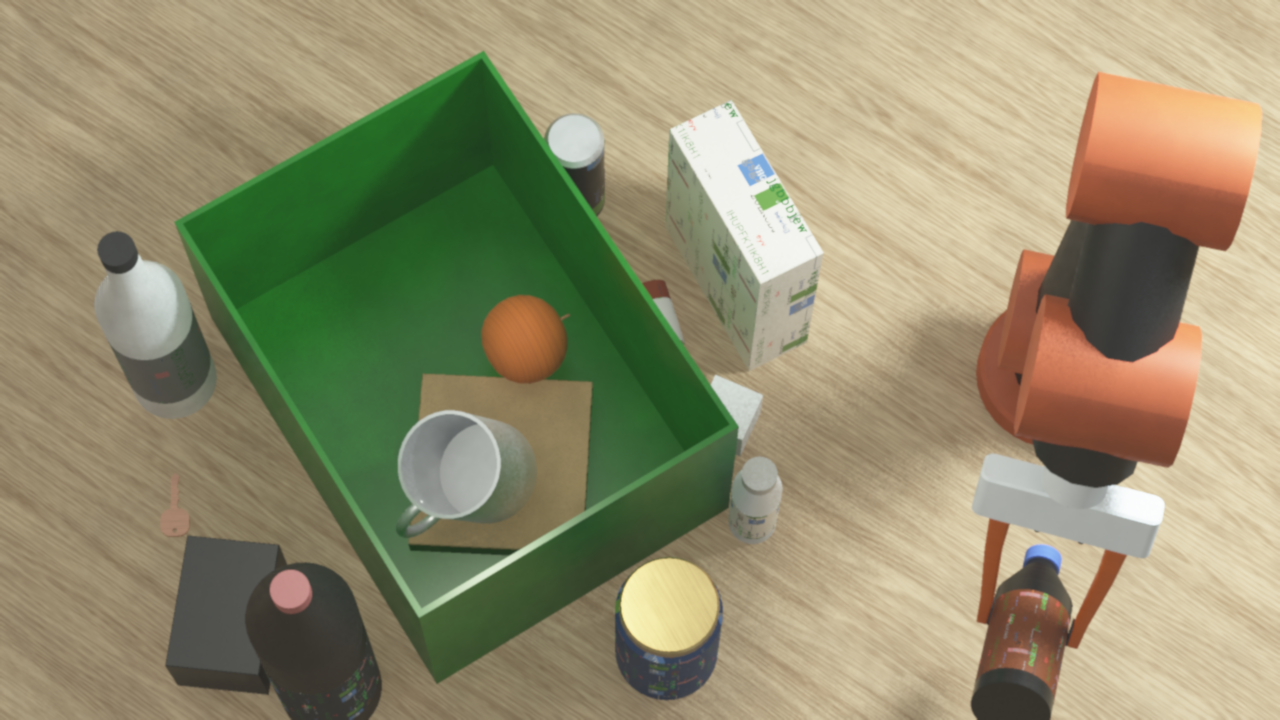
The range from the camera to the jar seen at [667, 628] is 219 cm.
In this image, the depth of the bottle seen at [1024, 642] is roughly 209 cm.
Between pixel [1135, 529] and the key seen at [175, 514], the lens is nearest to pixel [1135, 529].
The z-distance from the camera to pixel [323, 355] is 243 cm.
